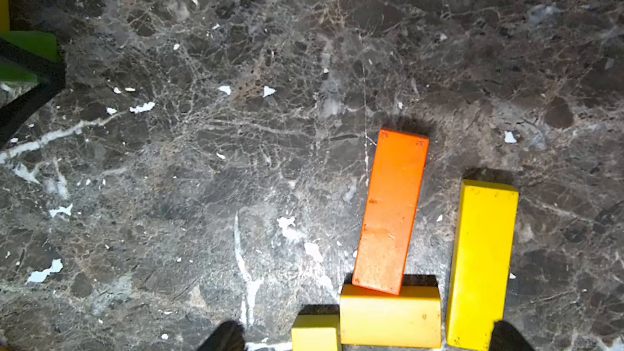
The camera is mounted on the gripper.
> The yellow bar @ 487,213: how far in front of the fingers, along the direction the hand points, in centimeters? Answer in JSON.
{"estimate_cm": 10}
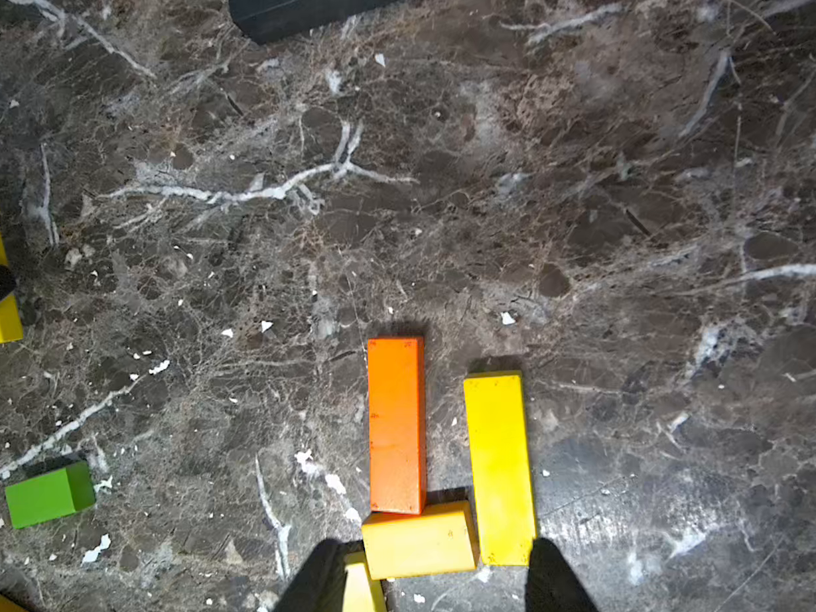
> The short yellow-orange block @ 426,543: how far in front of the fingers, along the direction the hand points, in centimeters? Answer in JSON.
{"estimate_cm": 10}
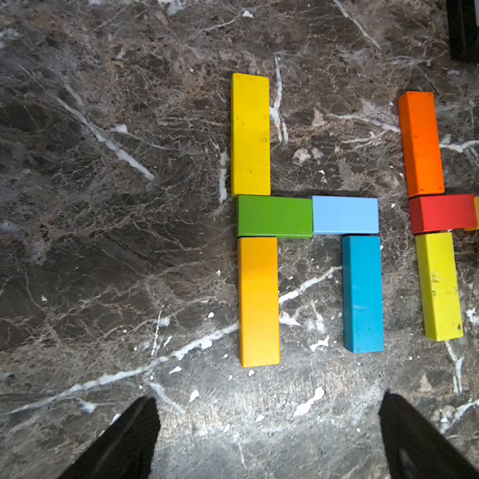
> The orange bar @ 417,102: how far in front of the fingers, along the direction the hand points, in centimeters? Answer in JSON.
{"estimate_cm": 23}
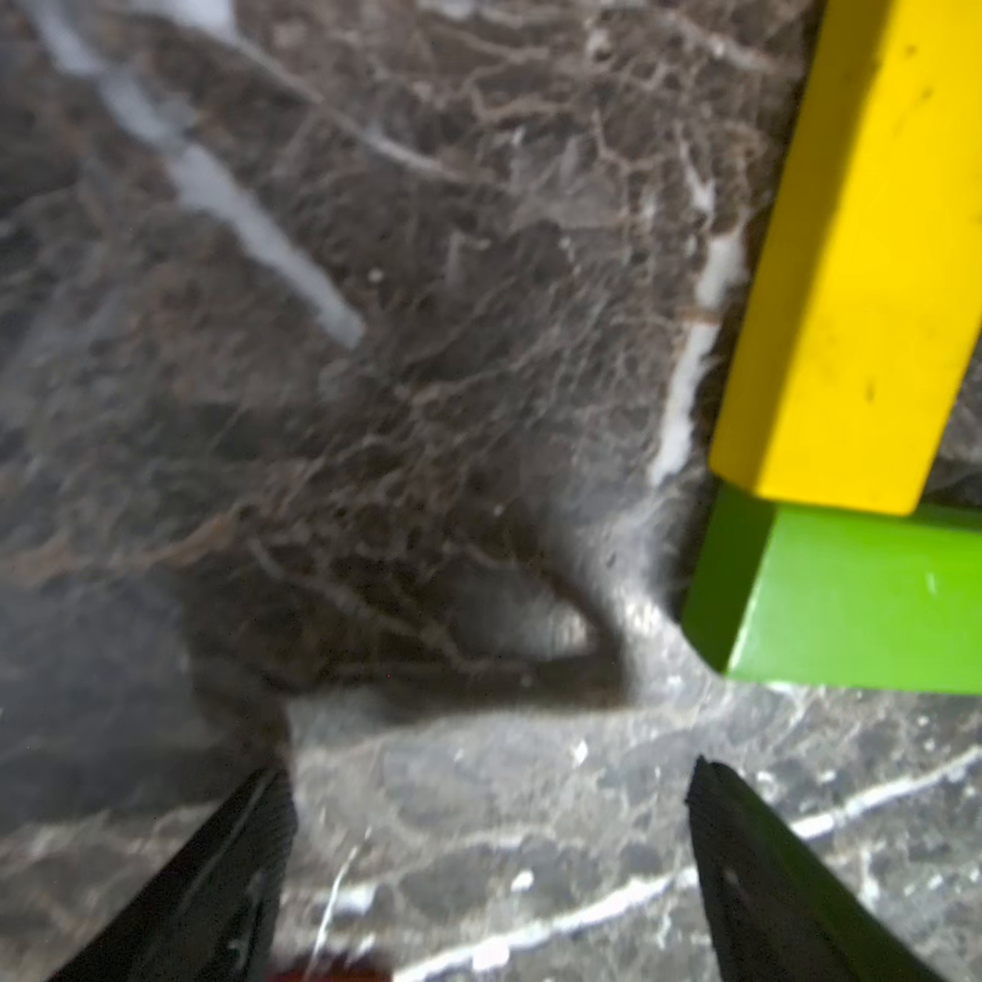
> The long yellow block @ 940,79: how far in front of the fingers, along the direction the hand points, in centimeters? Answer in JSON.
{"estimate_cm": 2}
